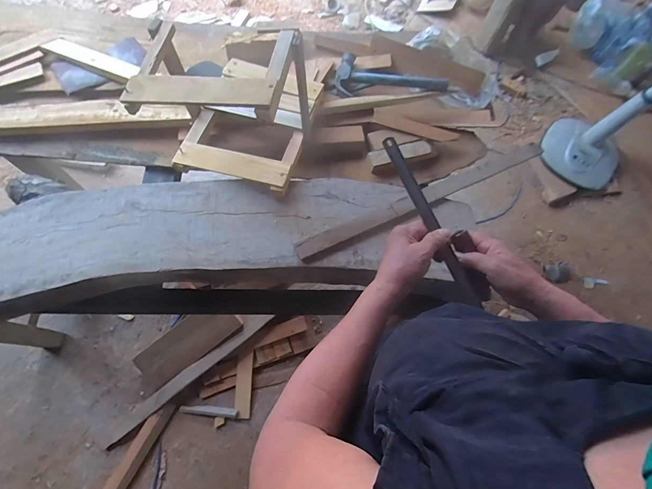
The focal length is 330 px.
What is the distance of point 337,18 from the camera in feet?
6.746

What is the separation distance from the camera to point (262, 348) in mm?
1169

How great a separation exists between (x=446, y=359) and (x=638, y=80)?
2.686m

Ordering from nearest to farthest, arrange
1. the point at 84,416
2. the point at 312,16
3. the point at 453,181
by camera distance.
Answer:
the point at 453,181 → the point at 84,416 → the point at 312,16

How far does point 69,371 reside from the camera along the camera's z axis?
1.129 metres

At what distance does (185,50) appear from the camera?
785 millimetres

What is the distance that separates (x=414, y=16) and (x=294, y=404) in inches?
94.03

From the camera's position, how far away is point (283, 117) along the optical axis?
2.056 ft

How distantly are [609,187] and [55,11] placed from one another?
2262mm

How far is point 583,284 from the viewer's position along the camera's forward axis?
148.2cm

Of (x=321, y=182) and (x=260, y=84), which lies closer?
(x=260, y=84)

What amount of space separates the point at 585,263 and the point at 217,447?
1.714 m

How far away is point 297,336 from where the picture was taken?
1.184 m

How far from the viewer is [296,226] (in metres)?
0.551

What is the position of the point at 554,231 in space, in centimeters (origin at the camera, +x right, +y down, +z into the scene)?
(108.6, -6.2, 157.4)

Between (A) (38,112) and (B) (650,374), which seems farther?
(A) (38,112)

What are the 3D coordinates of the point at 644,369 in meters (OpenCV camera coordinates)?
(0.174, 0.069, 0.182)

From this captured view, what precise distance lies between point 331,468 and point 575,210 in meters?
1.933

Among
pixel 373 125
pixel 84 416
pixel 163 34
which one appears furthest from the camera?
pixel 84 416

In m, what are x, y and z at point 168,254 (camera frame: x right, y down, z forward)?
(-0.245, 0.016, 0.516)

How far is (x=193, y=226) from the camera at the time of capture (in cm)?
53.6

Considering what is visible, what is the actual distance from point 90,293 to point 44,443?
90.5 centimetres

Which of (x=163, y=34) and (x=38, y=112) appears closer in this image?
(x=163, y=34)
